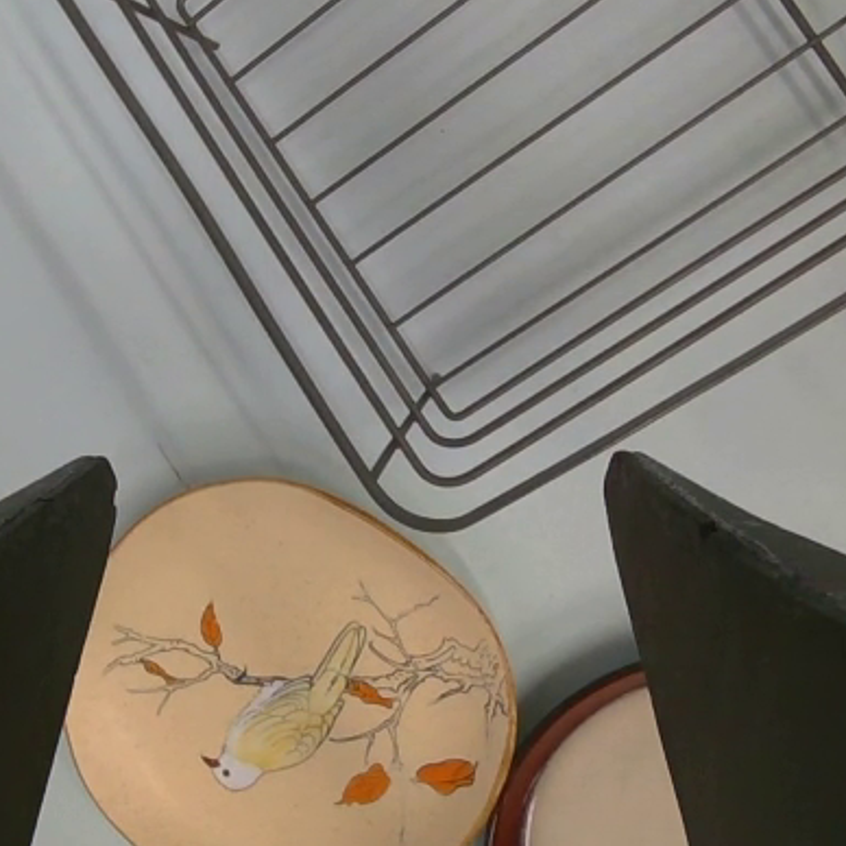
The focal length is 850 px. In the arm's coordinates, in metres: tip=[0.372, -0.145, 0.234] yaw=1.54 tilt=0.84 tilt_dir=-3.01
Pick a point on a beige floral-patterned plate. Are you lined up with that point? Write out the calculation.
Beige floral-patterned plate: pixel (295, 703)
Spot straight below the gripper: (457, 384)
Gap right in the image ≈ -0.075 m
Gap up in the image ≈ -0.146 m
Image right, in the arm's axes = (cos(yaw), sin(yaw)) = (cos(1.54), sin(1.54)) = (0.031, 1.000)
Image up, in the arm's axes = (-sin(yaw), cos(yaw)) = (-1.000, 0.031)
Move = gap right × image right + gap up × image up = -0.075 × (0.031, 1.000) + (-0.146) × (-1.000, 0.031) = (0.144, -0.080) m
New position = tip + move = (0.372, -0.145) + (0.144, -0.080) = (0.516, -0.225) m
Length of the move = √(0.144² + (-0.080)²) = 0.165 m
Lined up (within 0.02 m)? 0.165 ≥ 0.02, so no
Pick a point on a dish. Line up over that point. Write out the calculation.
Dish: pixel (585, 814)
Spot straight below the gripper: (457, 384)
Gap right in the image ≈ 0.056 m
Gap up in the image ≈ -0.188 m
Image right, in the arm's axes = (cos(yaw), sin(yaw)) = (cos(1.54), sin(1.54)) = (0.031, 1.000)
Image up, in the arm's axes = (-sin(yaw), cos(yaw)) = (-1.000, 0.031)
Move = gap right × image right + gap up × image up = 0.056 × (0.031, 1.000) + (-0.188) × (-1.000, 0.031) = (0.190, 0.050) m
New position = tip + move = (0.372, -0.145) + (0.190, 0.050) = (0.562, -0.095) m
Length of the move = √(0.190² + 0.050²) = 0.196 m
Already lined up (within 0.02 m)? 0.196 ≥ 0.02, so no
